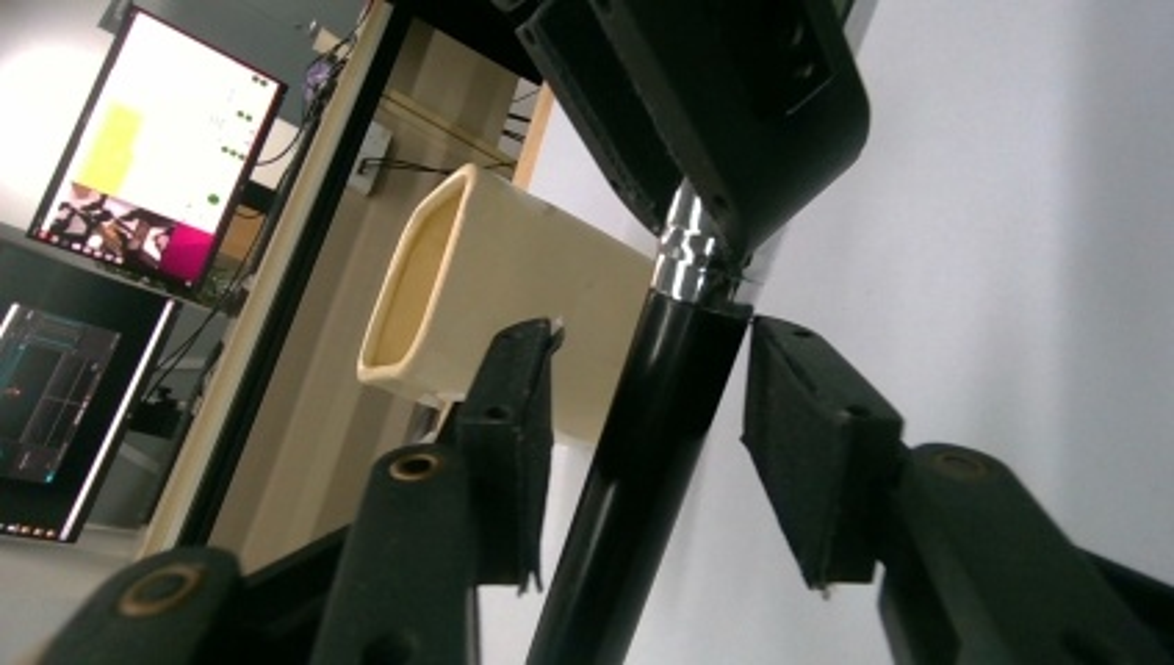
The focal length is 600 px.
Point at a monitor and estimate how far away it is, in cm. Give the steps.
Pixel: (156, 162)
Edge pixels: (112, 264), (210, 47)
Apparent span = √((210 − 112)² + (264 − 47)²) = 238 px
Actual span ≈ 58.5 cm
Distance from the camera = focal length × actual span / apparent span = 600 × 58.5 / 238 = 147.5 cm
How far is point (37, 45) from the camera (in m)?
2.222
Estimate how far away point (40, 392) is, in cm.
133.2
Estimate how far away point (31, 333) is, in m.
1.328
